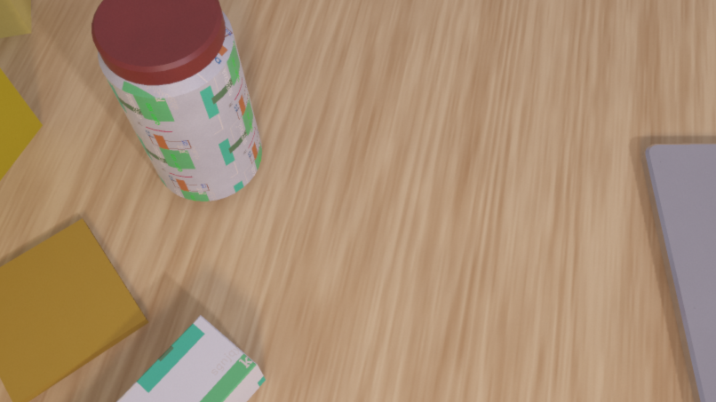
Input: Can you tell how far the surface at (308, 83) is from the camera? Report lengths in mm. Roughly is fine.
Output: About 520 millimetres
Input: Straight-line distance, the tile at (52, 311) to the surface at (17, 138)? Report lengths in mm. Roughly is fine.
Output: About 130 millimetres
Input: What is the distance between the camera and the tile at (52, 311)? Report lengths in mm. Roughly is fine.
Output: About 435 millimetres
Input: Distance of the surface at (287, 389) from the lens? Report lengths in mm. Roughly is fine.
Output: About 418 millimetres
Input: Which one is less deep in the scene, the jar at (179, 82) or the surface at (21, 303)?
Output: The jar at (179, 82)
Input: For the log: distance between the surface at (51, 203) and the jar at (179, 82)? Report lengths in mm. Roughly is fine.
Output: About 172 millimetres
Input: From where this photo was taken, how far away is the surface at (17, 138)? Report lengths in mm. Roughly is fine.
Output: About 486 millimetres
